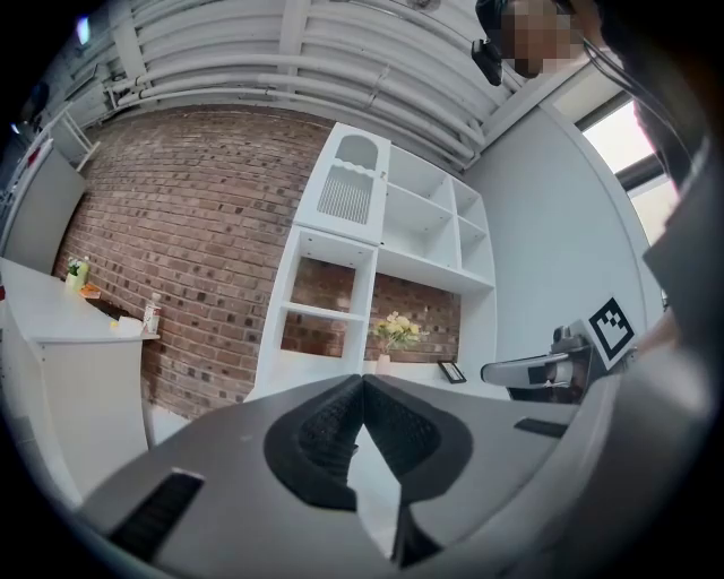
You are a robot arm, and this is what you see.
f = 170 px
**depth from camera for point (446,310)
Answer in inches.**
40.3in or so.

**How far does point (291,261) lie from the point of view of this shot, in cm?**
It's about 47.9cm away.

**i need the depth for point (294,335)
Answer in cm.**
Close to 71.1cm.

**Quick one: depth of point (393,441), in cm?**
7.1cm from the camera.

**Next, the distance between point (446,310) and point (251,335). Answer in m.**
Straight line: 1.090m.

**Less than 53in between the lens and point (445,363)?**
yes

